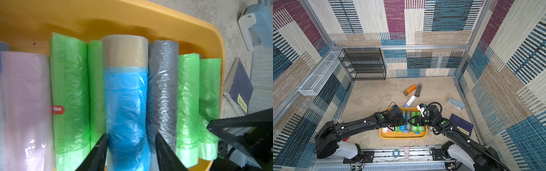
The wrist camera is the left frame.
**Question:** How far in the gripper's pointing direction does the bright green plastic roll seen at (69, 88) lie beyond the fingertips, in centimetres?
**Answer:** The along-axis distance from the fingertips to the bright green plastic roll seen at (69, 88) works out to 3 cm.

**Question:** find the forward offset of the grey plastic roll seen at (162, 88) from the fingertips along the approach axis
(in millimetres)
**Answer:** Depth-wise, along the approach, the grey plastic roll seen at (162, 88) lies in front of the fingers by 27 mm.

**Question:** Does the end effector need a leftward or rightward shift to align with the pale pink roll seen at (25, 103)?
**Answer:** The pale pink roll seen at (25, 103) is positioned to the gripper's left.

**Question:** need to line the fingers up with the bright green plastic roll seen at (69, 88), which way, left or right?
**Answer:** To grasp the bright green plastic roll seen at (69, 88), the jaws have to slide left.

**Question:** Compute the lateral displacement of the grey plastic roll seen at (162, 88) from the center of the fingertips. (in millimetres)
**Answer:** With respect to the gripper tips, the lateral displacement of the grey plastic roll seen at (162, 88) is 33 mm to the right.

